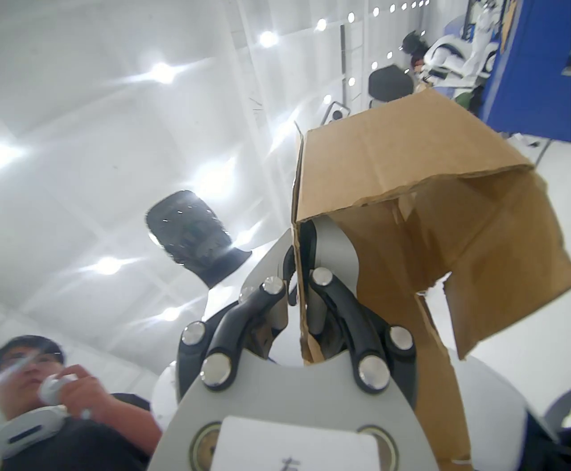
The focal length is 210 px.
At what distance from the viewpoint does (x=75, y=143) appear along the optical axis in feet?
7.802

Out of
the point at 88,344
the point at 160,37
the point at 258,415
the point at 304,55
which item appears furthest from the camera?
the point at 304,55

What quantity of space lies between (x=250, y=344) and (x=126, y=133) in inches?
144.80

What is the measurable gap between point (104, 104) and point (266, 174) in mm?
2734

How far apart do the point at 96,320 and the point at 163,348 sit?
138.4 cm

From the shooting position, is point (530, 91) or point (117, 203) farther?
point (117, 203)

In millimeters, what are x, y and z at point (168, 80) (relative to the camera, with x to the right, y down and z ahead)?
(-1742, -2004, 2814)

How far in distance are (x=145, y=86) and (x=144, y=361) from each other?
4.605 m

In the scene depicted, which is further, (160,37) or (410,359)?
(160,37)

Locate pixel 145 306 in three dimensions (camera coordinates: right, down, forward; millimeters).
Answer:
(-2563, 1381, 3533)

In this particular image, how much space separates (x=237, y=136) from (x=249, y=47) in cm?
140.1

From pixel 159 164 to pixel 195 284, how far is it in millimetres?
2259

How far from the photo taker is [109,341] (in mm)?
3288

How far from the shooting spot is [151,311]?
3638mm

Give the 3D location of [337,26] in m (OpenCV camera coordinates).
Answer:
(0.883, -4.230, 4.368)

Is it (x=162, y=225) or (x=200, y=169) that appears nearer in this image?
(x=162, y=225)

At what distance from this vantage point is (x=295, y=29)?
3.788 m

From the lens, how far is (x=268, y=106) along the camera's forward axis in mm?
3982

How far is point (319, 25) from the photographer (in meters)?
4.071

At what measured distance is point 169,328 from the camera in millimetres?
3920

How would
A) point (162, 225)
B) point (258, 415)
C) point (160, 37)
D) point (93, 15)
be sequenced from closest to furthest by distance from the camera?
point (258, 415)
point (162, 225)
point (93, 15)
point (160, 37)

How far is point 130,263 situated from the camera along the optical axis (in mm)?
3195

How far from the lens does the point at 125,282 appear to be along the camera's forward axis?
3217 mm
